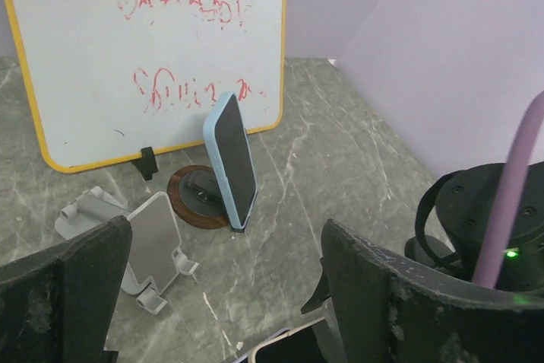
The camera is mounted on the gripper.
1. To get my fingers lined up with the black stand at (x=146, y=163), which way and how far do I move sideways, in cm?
10.2 cm left
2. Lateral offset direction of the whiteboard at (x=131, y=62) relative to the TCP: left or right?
left
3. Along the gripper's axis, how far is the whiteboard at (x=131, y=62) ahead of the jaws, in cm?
24.2 cm
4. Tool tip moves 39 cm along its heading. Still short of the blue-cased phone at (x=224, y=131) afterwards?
no
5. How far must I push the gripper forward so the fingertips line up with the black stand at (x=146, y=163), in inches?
6.9 in
